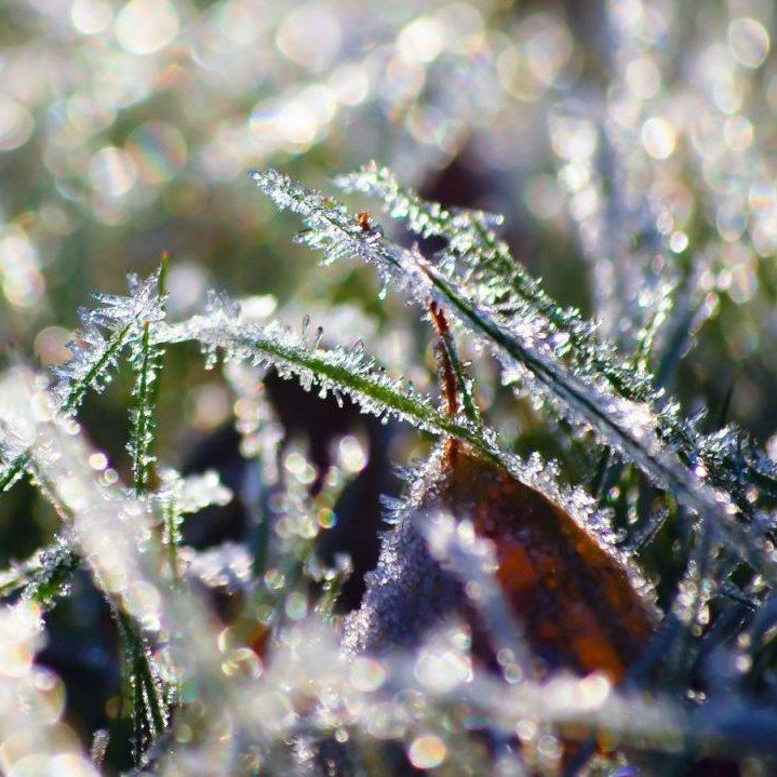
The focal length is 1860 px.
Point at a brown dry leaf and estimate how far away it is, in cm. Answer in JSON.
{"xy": [530, 574], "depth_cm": 15.4}
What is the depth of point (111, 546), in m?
0.149
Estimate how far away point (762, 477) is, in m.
0.163
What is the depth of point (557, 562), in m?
0.154
